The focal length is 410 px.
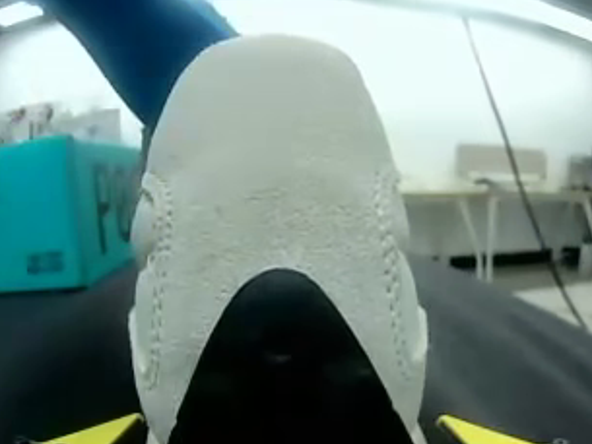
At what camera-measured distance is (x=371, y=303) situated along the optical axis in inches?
3.56

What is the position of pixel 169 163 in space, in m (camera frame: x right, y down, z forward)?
(-0.032, -0.015, 0.101)

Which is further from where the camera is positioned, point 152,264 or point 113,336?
point 113,336

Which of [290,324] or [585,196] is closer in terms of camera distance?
[290,324]

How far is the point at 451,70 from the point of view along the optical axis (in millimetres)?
3229

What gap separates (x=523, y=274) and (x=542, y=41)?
2360 millimetres

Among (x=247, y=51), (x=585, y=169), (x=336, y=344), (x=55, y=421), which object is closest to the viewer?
(x=336, y=344)

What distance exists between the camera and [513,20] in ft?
10.70

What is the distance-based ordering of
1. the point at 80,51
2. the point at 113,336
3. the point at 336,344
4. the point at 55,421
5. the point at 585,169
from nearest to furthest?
the point at 336,344
the point at 55,421
the point at 113,336
the point at 80,51
the point at 585,169

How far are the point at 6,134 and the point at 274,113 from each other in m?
3.73

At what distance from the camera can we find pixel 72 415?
145 mm

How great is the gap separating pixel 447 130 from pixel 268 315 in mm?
3516

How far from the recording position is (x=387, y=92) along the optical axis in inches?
125.16

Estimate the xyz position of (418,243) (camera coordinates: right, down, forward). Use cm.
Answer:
(101.8, 16.4, 331.4)

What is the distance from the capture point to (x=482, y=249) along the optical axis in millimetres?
3224

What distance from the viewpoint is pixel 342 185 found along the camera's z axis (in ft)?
0.33

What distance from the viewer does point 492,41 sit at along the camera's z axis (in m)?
3.26

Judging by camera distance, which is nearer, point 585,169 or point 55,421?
point 55,421

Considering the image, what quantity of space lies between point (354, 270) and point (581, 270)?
4066 mm

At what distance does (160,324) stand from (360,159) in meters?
0.06

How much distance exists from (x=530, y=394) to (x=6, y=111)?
3.86 meters

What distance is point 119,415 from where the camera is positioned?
0.15m

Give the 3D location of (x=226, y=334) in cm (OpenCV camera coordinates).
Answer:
(-1.4, 2.3, 8.0)
